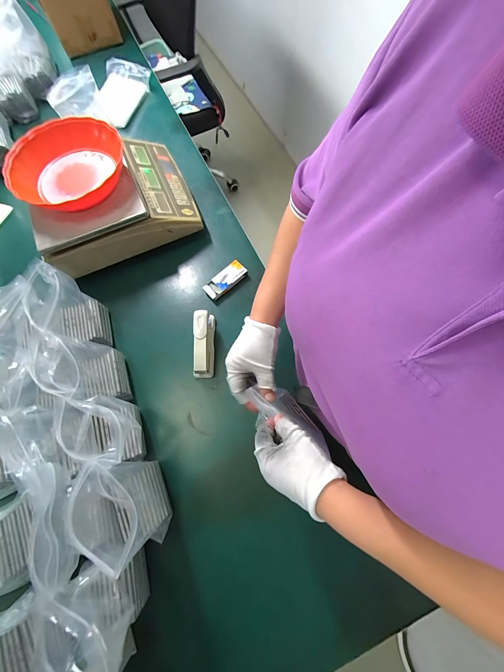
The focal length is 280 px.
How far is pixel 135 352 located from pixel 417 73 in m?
0.535

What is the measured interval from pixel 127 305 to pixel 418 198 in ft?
1.811

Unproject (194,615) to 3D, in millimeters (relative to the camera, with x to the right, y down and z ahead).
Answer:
(-80, 387, 388)

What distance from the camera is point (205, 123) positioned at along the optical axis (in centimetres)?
116.7

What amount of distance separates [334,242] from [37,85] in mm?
1079

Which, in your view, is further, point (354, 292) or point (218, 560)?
point (218, 560)

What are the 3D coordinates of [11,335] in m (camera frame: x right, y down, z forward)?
(-0.372, 0.000, 0.433)

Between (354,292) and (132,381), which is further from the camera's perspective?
(132,381)

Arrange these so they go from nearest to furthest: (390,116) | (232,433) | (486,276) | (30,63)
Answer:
1. (486,276)
2. (390,116)
3. (232,433)
4. (30,63)

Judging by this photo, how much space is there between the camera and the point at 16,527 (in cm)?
41.8

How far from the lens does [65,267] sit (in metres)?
0.547

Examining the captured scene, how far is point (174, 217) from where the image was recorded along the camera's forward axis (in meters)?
0.562

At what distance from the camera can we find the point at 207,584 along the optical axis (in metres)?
0.407

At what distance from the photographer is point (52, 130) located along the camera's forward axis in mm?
534

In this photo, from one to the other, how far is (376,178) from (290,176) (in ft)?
6.189

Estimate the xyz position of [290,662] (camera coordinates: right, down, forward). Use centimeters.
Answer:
(5.1, 43.1, 37.0)

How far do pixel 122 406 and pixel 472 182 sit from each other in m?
0.473

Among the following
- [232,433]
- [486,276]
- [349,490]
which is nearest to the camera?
[486,276]

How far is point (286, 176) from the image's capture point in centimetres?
181.4

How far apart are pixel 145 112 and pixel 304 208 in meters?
0.731

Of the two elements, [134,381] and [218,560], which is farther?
[134,381]

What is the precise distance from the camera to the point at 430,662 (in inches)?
35.83

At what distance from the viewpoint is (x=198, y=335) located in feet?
1.625
